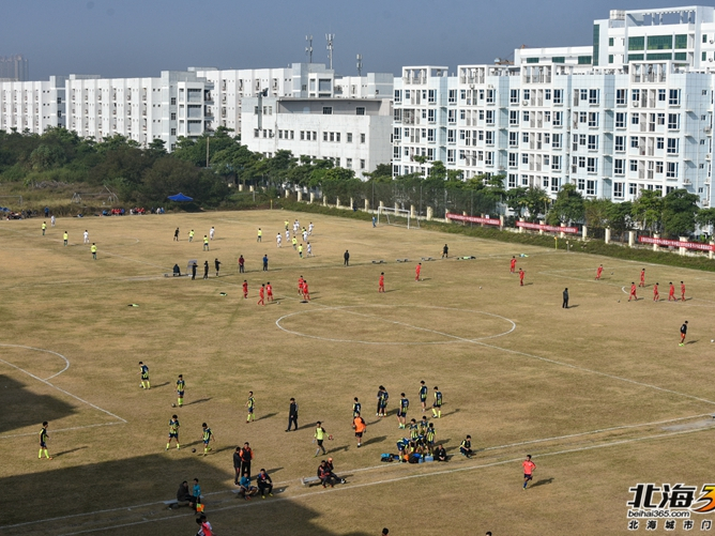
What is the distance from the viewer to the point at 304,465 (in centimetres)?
3857

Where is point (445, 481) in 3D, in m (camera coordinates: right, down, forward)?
(3.09, 7.48, 36.71)

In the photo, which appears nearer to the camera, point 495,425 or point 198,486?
point 198,486

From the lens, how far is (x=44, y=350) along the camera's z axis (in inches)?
2210

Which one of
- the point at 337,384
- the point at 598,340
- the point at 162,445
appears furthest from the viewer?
the point at 598,340

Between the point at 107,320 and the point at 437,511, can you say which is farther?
the point at 107,320

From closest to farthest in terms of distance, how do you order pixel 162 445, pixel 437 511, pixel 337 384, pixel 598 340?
pixel 437 511 < pixel 162 445 < pixel 337 384 < pixel 598 340

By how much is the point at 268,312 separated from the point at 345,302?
625cm

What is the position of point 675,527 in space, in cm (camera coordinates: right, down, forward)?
(978, 799, 3214)

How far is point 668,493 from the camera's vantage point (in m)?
34.6

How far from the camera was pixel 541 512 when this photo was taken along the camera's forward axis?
33352mm

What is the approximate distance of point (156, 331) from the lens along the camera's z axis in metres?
61.3

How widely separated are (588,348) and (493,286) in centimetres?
2083

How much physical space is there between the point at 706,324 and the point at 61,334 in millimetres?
38417

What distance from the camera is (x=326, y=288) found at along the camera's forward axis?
250 feet

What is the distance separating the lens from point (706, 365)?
53.8 m

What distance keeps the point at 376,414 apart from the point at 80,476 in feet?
43.3

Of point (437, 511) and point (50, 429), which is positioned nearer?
point (437, 511)

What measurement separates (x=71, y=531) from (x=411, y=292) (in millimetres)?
44652

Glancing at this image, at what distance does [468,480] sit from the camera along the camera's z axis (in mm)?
36601

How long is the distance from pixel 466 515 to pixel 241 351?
25182 mm

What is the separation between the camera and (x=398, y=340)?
58878 mm

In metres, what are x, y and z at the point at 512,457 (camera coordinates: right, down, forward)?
(5.81, 7.11, 39.38)
